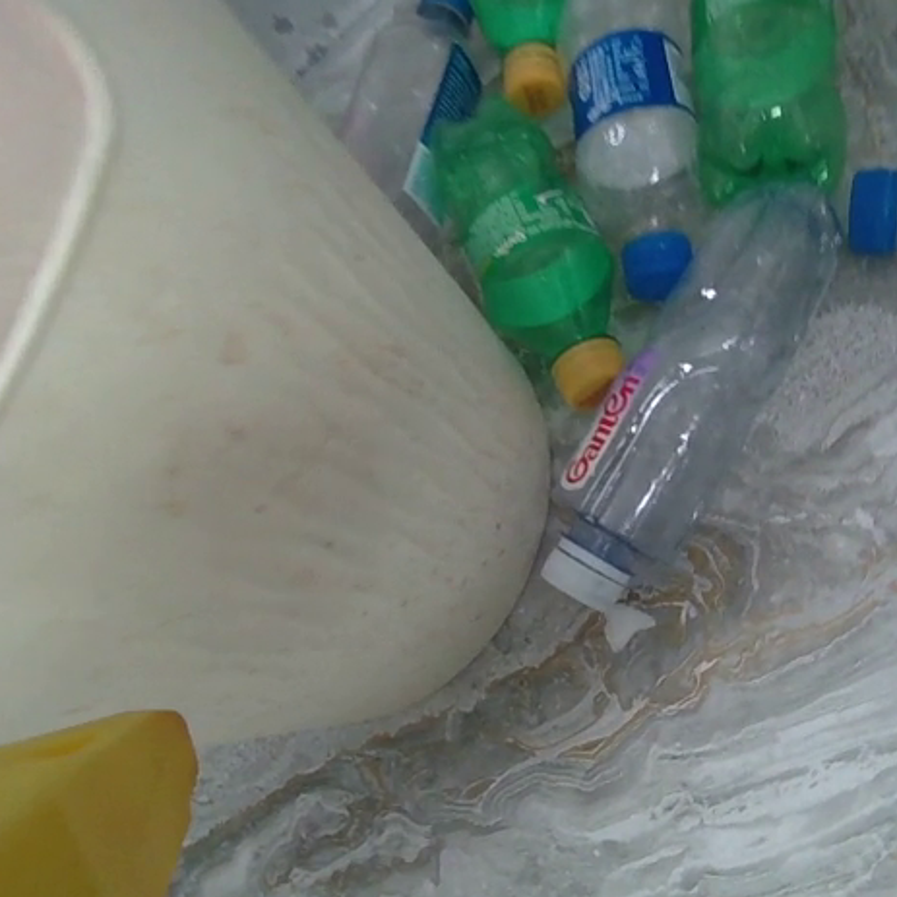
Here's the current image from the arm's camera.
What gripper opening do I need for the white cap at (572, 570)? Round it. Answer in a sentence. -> I'd say 0.02 m.
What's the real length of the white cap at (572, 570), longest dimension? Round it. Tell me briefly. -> 0.03 m or so.
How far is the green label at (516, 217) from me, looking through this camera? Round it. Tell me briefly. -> Looks like 0.32 m.
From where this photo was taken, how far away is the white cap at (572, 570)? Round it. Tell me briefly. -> Approximately 0.29 m.
